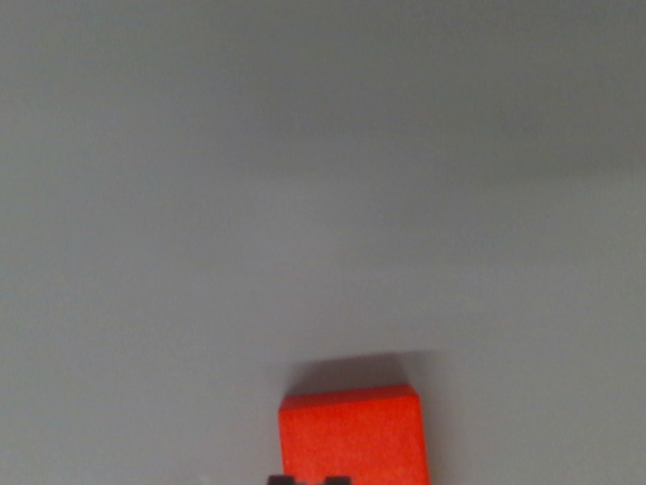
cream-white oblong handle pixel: Not in the image
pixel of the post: No post in view
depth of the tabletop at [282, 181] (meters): 0.259
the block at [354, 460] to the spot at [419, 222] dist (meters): 0.080
